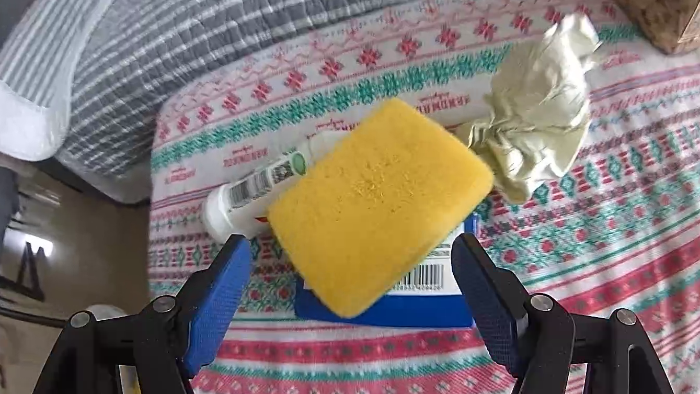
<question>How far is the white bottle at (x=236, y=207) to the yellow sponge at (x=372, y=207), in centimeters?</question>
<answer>approx. 8.8 cm</answer>
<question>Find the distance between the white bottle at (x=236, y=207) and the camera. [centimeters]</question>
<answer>approx. 17.4 cm</answer>
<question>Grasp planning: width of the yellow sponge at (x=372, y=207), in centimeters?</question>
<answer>approx. 8.4 cm</answer>
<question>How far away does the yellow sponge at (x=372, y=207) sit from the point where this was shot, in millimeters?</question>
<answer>approx. 128 mm</answer>
